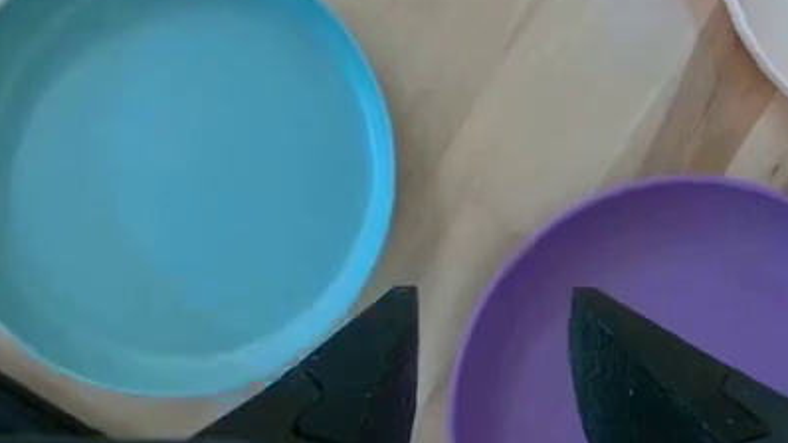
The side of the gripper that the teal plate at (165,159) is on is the left.
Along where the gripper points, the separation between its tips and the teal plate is 16.8 cm.
